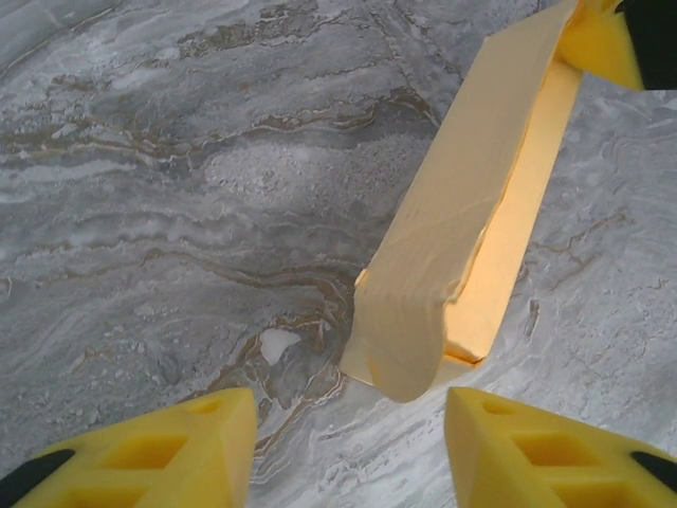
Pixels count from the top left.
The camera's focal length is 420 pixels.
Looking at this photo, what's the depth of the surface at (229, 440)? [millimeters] 76 millimeters
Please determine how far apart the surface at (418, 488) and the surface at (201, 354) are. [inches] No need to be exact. 5 inches
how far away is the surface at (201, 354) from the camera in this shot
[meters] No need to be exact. 0.22 meters
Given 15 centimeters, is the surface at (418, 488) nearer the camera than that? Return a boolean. False
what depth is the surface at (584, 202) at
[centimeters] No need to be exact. 28 centimeters
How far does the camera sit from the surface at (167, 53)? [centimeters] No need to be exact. 31 centimeters
